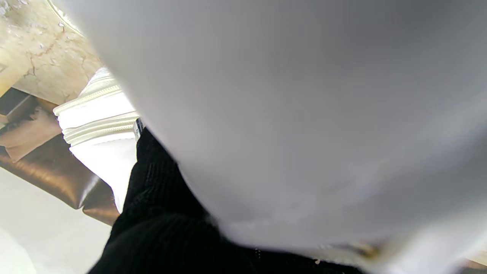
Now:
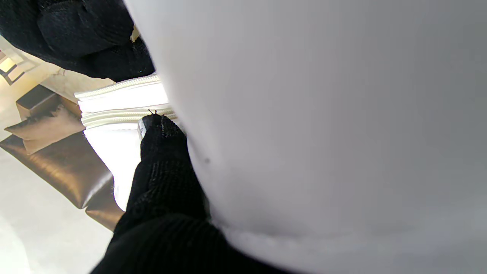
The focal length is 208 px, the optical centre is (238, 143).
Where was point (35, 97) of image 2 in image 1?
[9, 102]
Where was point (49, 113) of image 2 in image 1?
[28, 117]
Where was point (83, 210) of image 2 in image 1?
[79, 210]
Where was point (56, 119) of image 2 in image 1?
[36, 122]
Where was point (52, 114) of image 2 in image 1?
[31, 117]
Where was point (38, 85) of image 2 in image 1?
[11, 88]
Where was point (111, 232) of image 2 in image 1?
[109, 229]
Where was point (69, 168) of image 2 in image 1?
[59, 170]
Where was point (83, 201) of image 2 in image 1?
[78, 201]
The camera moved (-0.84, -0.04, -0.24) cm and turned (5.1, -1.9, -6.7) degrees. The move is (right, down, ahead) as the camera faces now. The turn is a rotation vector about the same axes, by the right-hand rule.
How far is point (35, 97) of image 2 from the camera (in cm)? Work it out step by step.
Same point in image 1: (9, 102)
Lens distortion: too large to triangulate
Estimated depth ≈ 70.5 cm
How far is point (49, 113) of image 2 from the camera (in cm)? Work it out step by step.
Same point in image 1: (28, 117)
Lens distortion: small
With the camera's turn undone = (28, 117) rotated by (-5.1, 1.9, 6.7) degrees = (47, 113)
Disparity in x = 47 - 49 = -2 px, too small to triangulate
Estimated depth ≈ 65.8 cm
